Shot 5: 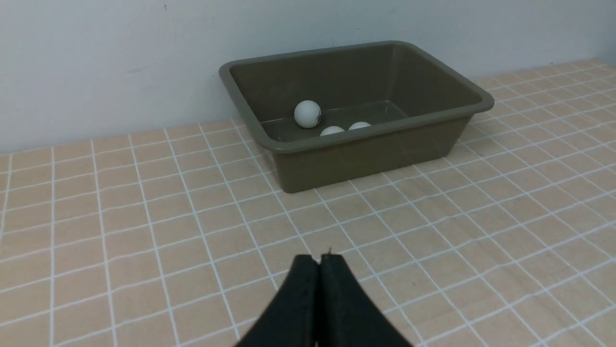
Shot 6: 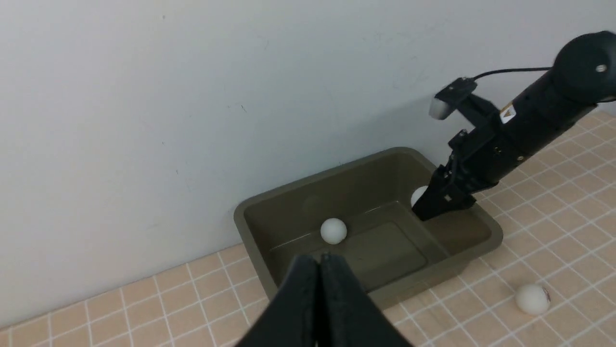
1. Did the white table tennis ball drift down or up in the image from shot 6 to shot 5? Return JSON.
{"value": "up"}
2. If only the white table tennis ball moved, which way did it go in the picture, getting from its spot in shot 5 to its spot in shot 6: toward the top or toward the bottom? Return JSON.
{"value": "toward the bottom"}
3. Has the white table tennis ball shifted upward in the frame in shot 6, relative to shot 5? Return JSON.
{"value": "no"}
